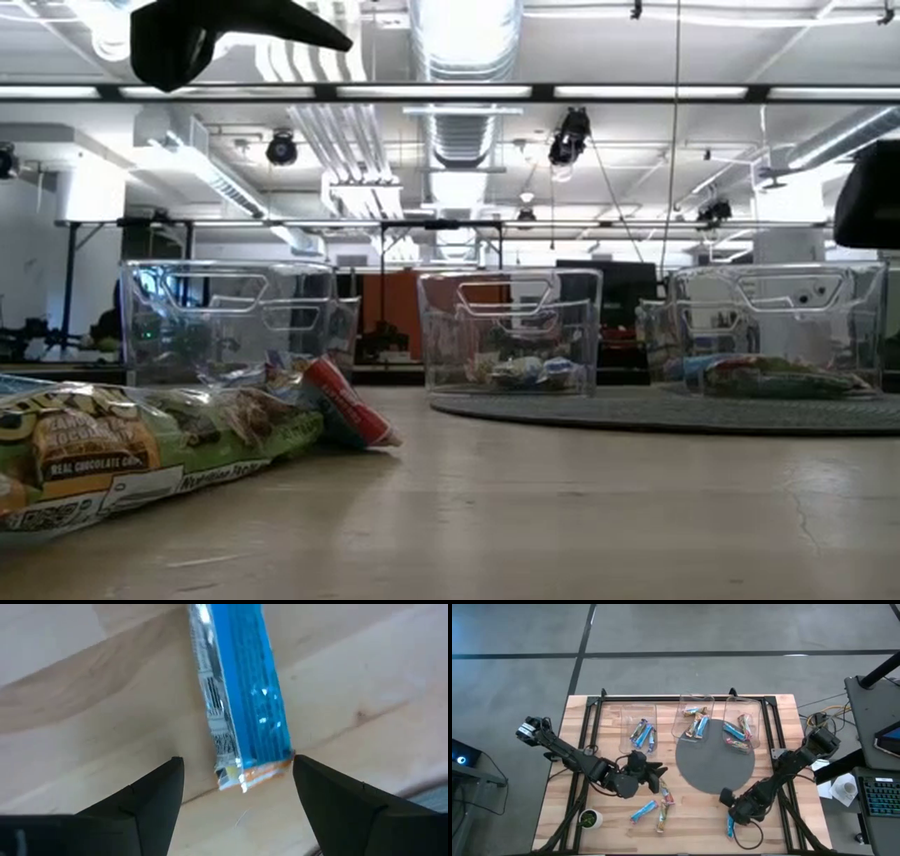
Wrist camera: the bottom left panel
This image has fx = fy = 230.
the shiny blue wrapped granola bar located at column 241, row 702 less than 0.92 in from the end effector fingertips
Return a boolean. False
